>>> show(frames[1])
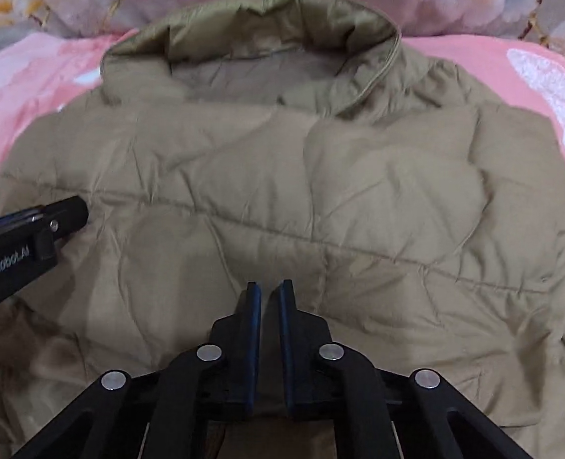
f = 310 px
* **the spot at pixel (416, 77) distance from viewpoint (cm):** 19.8
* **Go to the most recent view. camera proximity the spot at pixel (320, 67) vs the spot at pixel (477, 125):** spot at pixel (477, 125)
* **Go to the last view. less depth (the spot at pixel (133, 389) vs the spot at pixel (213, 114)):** spot at pixel (133, 389)
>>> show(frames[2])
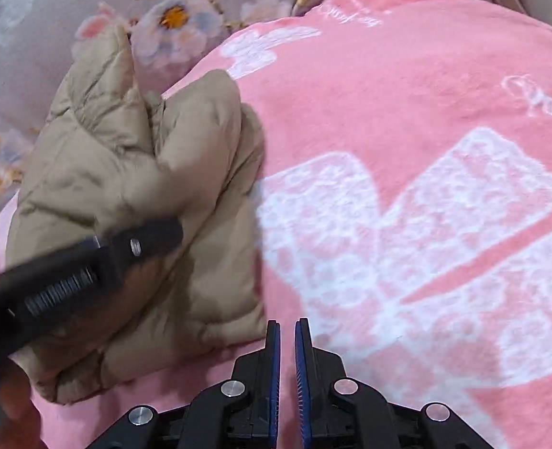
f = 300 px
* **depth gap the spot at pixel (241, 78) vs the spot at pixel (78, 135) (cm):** 28.2
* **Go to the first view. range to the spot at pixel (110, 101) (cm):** 21.0
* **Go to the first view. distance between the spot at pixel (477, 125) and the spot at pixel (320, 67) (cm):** 13.7
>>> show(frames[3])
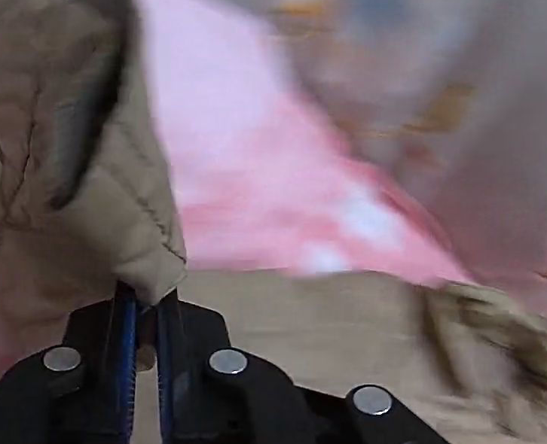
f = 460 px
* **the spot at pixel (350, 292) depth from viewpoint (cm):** 33.5
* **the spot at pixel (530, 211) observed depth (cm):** 56.5
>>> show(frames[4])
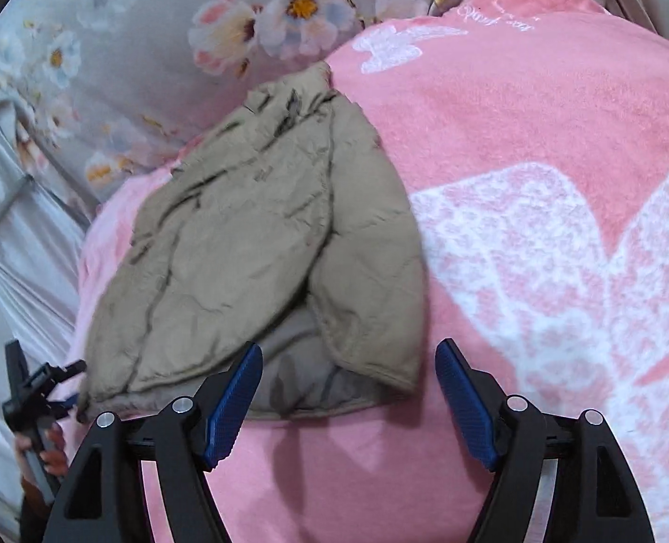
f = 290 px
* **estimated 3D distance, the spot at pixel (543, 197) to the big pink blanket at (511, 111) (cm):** 10.4
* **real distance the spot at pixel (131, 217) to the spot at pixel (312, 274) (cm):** 70.4
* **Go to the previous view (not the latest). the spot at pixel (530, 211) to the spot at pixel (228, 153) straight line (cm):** 43.8
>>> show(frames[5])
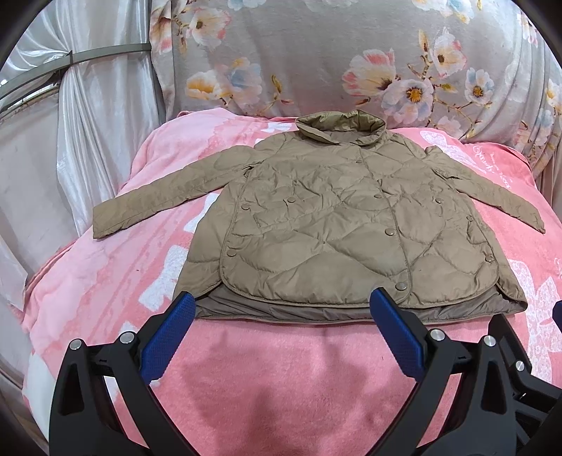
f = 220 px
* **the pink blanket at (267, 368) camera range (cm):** 18.4
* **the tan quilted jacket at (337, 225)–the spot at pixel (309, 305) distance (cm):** 12.5
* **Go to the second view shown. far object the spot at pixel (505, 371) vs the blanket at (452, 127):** blanket at (452, 127)
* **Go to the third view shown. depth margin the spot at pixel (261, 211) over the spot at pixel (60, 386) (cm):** 32.7
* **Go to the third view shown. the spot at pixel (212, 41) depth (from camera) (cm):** 40.6
